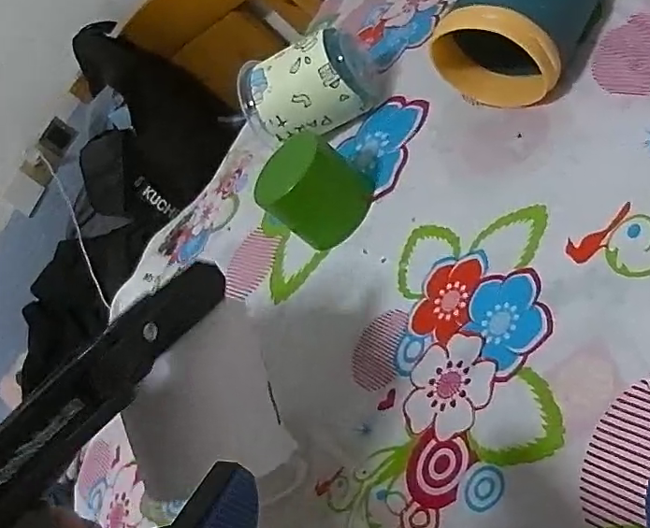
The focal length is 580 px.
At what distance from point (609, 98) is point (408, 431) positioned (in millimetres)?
172

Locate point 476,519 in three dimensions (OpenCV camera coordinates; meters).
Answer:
(0.049, 0.086, 0.176)

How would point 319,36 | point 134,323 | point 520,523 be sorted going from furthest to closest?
1. point 319,36
2. point 134,323
3. point 520,523

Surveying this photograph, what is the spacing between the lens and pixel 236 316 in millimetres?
224

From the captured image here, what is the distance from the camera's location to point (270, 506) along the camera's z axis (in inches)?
9.95

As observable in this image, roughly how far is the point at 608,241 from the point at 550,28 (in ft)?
0.36

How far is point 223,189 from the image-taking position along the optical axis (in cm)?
49.3

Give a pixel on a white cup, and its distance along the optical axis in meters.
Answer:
[211,407], 0.209 meters

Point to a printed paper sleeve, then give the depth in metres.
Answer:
(305, 89), 0.354 metres

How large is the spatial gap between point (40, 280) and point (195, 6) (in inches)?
28.24

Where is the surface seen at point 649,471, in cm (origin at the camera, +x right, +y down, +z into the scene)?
(9.4, 6.1, 14.2)

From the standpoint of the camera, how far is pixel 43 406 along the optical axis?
144mm

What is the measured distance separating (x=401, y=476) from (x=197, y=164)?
36.85 inches

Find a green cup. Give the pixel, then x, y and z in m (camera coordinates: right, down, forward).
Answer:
[315,192], at (-0.005, -0.037, 0.303)

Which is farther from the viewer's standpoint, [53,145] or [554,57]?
[53,145]

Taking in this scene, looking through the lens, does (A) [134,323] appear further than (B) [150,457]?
No

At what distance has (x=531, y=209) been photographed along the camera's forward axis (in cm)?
23.1

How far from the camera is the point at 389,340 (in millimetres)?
252

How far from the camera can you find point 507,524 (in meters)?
0.17

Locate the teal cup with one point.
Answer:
[530, 5]

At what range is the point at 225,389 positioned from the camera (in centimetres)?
21.2
